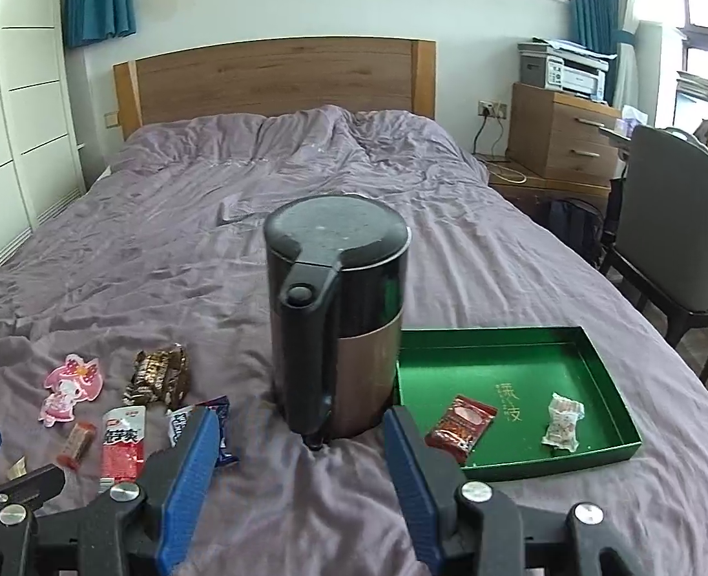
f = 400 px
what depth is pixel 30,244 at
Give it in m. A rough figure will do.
0.81 m
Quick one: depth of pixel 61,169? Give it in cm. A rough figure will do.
148 cm
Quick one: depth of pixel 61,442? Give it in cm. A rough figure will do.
36 cm
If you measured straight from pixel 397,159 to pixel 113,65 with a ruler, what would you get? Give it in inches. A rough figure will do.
58 in
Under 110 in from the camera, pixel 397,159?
yep
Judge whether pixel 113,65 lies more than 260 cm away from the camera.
nope
